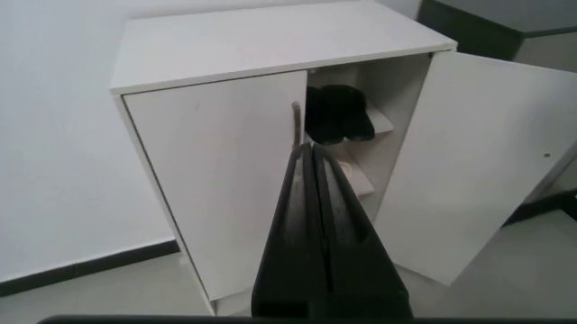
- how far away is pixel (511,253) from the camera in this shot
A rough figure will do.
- about 1073 mm
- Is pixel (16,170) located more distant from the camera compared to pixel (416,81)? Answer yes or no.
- yes
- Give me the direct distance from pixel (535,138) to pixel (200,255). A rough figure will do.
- about 645 mm
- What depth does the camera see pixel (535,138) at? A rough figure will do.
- about 487 mm
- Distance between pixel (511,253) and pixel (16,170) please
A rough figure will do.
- about 1512 mm
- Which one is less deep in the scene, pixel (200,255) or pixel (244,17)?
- pixel (244,17)
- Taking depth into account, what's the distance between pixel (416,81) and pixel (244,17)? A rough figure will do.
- about 329 mm
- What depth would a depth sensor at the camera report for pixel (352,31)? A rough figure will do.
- about 474 mm
